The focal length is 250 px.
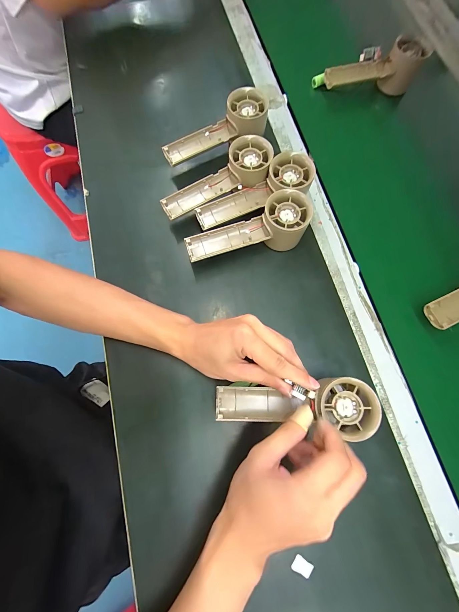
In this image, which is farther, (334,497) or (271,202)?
(271,202)

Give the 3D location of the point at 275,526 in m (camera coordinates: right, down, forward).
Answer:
(0.035, 0.168, 0.194)

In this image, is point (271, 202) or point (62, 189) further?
point (62, 189)

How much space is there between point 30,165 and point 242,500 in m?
1.159

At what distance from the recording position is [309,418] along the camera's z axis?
0.227 meters

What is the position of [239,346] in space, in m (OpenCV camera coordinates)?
(0.009, 0.038, 0.234)

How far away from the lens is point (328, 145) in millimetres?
506

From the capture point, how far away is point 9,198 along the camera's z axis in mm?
1511

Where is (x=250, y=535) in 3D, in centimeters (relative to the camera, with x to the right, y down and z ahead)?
(1.7, 18.2, 20.3)

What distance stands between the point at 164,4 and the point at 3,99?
1.524ft

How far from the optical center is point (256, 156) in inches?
13.34

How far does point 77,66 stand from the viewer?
45.5 centimetres

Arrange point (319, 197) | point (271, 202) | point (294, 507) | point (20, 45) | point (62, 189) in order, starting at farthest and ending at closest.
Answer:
point (62, 189)
point (20, 45)
point (319, 197)
point (271, 202)
point (294, 507)

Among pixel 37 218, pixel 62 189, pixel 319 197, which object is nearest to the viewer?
pixel 319 197

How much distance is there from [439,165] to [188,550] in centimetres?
76.2

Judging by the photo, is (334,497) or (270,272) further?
(270,272)

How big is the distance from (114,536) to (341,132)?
75.1 cm

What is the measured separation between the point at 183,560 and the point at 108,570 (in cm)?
18.6

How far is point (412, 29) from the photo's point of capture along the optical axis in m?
0.383

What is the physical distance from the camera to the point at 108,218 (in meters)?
0.333

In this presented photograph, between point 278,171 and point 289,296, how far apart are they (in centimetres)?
16.3

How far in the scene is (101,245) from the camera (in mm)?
325

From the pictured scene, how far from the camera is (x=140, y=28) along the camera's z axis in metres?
0.509
